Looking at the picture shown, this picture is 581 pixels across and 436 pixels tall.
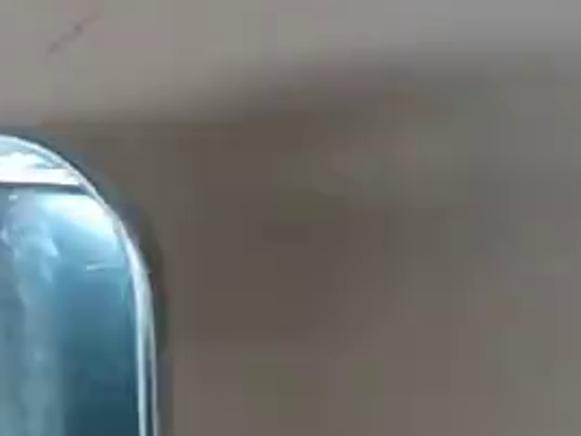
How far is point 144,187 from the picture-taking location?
1.400 ft

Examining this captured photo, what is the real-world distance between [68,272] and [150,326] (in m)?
0.049

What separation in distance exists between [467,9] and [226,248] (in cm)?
16.1

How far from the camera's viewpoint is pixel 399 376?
42.9cm

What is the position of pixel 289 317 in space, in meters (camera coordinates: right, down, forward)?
(-0.001, 0.051, 0.430)

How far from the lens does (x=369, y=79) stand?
393 mm

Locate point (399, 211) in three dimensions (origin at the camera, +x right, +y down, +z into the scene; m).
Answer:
(0.051, -0.003, 0.406)

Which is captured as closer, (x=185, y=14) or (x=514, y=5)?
(x=514, y=5)

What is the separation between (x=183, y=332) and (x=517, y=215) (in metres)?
0.178

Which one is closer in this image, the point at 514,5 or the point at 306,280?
the point at 514,5

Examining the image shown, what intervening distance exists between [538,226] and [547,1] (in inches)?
3.95

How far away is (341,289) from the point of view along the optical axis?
42.1 centimetres

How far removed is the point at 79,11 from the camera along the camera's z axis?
409 millimetres

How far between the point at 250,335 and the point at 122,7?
0.177 m

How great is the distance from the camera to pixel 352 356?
16.93 inches

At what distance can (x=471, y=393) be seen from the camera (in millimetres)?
425

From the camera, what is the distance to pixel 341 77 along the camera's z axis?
0.394m

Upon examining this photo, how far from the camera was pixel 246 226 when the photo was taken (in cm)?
42.2

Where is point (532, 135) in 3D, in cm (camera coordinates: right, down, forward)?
(10.7, -3.7, 38.7)

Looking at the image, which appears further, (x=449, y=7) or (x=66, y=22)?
(x=66, y=22)

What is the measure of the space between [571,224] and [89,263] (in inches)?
10.61
